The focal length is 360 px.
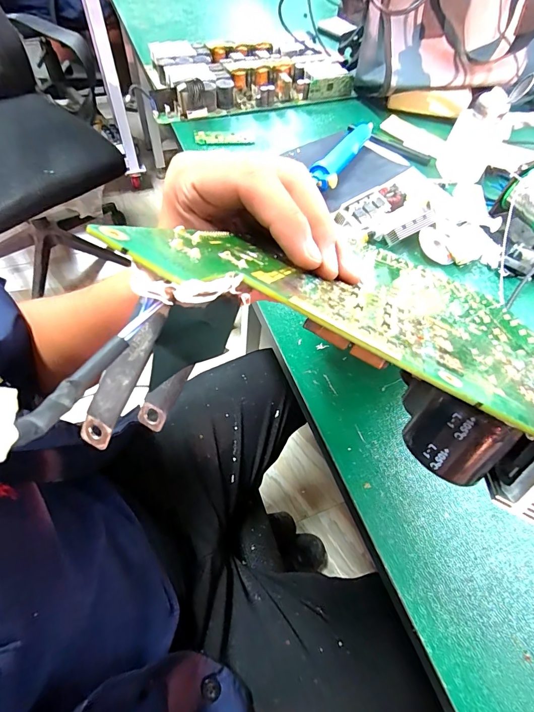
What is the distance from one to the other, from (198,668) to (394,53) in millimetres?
862

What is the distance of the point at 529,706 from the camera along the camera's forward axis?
223mm

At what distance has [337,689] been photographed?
1.240ft

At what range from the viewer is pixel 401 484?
29.3 cm

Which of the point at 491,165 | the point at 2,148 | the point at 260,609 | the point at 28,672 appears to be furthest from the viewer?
the point at 2,148

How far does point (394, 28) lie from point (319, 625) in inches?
33.61

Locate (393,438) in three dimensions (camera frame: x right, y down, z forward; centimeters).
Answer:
(11.1, 7.2, 31.4)

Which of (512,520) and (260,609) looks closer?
(512,520)

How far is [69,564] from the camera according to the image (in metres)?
0.259

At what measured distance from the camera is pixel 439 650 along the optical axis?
23.4 cm

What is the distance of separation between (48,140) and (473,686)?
155.7cm

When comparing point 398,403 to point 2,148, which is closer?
point 398,403

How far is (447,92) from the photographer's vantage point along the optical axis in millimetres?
610

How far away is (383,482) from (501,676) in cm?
13.2

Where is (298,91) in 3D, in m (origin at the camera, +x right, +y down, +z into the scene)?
(0.055, -0.464, 0.629)

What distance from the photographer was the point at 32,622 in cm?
20.1

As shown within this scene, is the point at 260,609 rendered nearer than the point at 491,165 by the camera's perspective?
Yes

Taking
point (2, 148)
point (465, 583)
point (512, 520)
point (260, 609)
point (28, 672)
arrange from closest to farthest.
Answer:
point (28, 672), point (465, 583), point (512, 520), point (260, 609), point (2, 148)

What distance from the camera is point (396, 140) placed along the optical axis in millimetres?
597

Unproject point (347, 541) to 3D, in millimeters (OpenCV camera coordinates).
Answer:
(218, 502, 972)

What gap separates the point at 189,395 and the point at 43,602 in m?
0.340

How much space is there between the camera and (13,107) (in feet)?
3.657

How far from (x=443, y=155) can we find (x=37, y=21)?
121.4cm
